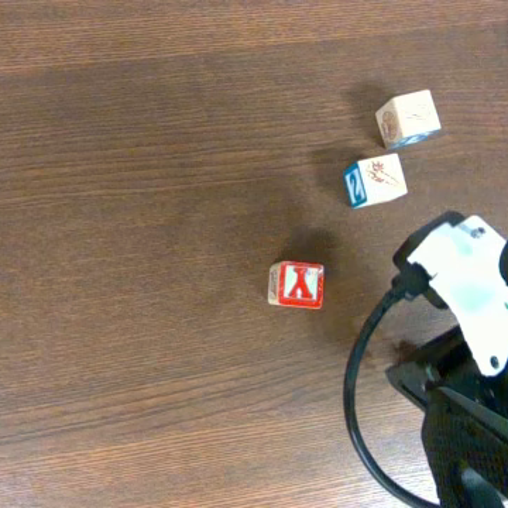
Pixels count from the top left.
For the pale block at pixel (407, 115) versus the red-faced cube at pixel (297, 277) in the camera frame, the vertical direction is up.
Moving the pale block at pixel (407, 115) over to the red-faced cube at pixel (297, 277) requires a horizontal shift in the frame to the left.
